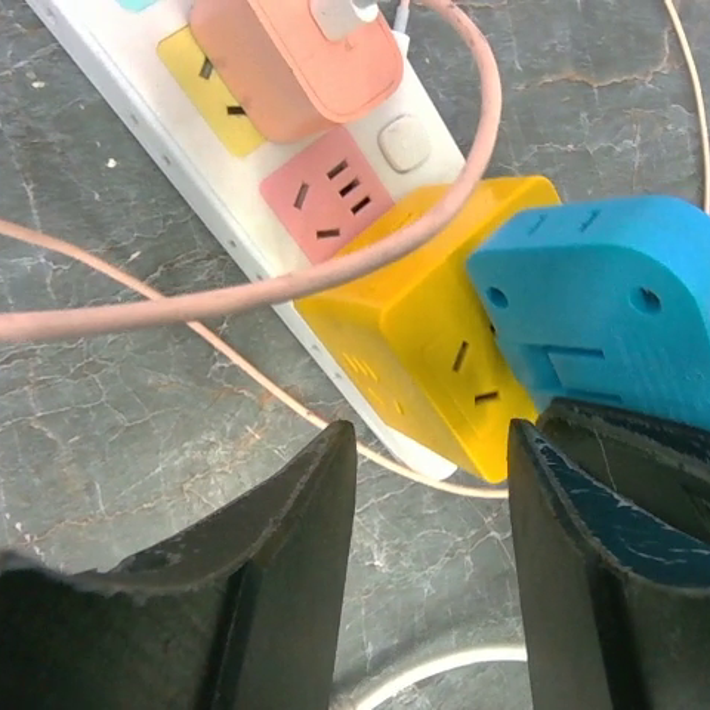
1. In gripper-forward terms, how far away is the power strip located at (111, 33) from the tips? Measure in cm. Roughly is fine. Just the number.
8
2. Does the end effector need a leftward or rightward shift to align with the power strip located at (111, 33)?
left
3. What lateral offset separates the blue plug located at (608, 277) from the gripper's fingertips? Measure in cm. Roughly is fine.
3 right
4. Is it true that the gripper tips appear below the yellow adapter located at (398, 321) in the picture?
yes
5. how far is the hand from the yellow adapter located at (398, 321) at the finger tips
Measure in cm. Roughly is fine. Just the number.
3
